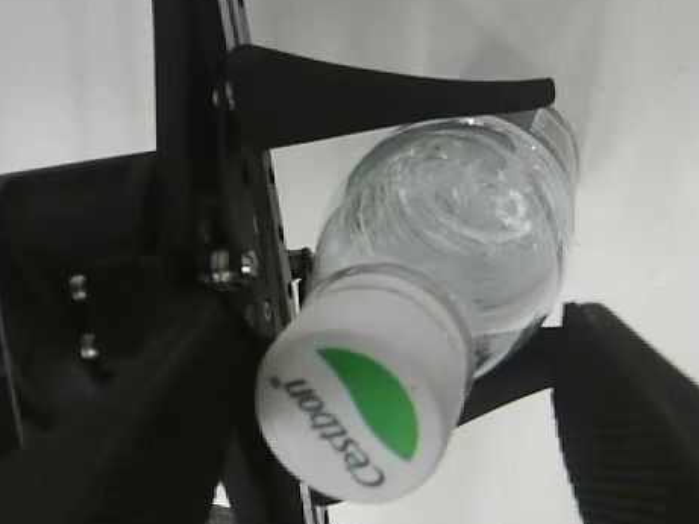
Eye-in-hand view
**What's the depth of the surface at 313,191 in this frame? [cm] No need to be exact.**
31 cm

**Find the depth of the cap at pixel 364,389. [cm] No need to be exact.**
11 cm

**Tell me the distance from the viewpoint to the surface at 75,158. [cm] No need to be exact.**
34 cm

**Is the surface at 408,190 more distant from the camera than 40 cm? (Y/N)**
N

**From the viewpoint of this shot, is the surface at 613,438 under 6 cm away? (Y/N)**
N

